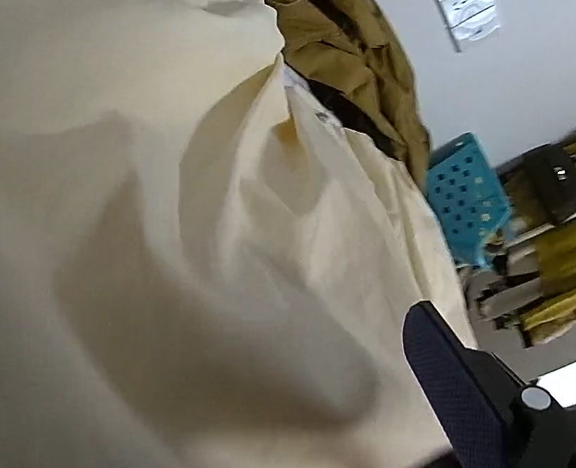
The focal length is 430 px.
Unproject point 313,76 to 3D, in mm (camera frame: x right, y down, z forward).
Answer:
(29, -160, 423)

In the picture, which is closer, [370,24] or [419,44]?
[370,24]

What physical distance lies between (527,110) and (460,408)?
1.06 metres

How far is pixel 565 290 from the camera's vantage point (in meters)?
1.08

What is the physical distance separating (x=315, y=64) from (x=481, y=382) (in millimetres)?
393

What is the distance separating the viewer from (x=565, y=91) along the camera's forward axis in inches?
34.39

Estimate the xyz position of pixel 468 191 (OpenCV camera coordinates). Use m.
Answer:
(0.424, -0.089, 0.949)

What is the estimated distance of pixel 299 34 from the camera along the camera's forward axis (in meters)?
0.39

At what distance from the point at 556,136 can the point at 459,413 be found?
1.34m

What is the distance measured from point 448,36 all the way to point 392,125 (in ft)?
0.79

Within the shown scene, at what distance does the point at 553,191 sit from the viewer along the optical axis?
1.11 meters

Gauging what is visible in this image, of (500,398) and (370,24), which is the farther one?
(370,24)

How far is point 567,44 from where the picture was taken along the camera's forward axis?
2.255 ft

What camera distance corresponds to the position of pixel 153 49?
0.357 ft

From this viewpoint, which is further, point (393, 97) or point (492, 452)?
point (393, 97)

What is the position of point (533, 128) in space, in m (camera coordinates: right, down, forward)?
(0.683, -0.266, 1.024)

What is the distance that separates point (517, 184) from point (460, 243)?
0.47 meters

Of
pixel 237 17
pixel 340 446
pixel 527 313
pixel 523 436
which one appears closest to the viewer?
pixel 523 436

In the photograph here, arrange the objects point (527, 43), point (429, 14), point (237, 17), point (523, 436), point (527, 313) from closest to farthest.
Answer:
point (523, 436) → point (237, 17) → point (429, 14) → point (527, 43) → point (527, 313)

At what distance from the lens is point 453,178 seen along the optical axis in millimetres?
978

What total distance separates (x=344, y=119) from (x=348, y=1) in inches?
5.22

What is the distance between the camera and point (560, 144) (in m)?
1.19

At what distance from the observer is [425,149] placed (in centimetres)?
58.9
